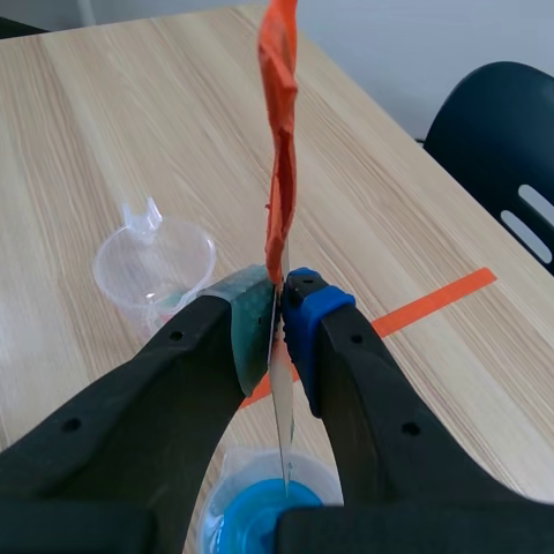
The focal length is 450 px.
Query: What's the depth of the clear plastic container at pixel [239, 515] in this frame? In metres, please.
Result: 0.320
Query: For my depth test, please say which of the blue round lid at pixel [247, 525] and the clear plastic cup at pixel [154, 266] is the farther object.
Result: clear plastic cup
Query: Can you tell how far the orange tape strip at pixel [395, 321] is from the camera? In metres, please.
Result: 0.456
